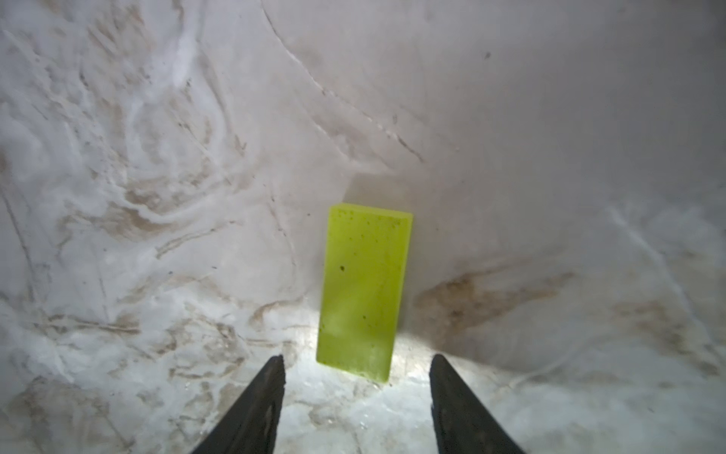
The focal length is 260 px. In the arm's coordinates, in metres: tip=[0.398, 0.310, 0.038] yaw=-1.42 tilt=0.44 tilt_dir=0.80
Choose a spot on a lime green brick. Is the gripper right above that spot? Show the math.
Lime green brick: at (363, 291)
Going straight down, the gripper lands at: (359, 370)
Error right in the image ≈ 0.001 m
Error up in the image ≈ 0.028 m
Image right, in the arm's axes = (cos(yaw), sin(yaw)) = (cos(-1.42), sin(-1.42)) = (0.150, -0.989)
Image up, in the arm's axes = (-sin(yaw), cos(yaw)) = (0.989, 0.150)
Move = error right × image right + error up × image up = 0.001 × (0.150, -0.989) + 0.028 × (0.989, 0.150) = (0.028, 0.003) m
New position = tip + move = (0.398, 0.310) + (0.028, 0.003) = (0.426, 0.313) m
Distance to move = √(0.028² + 0.003²) = 0.028 m
Lined up (within 0.02 m)? 0.028 ≥ 0.02, so no
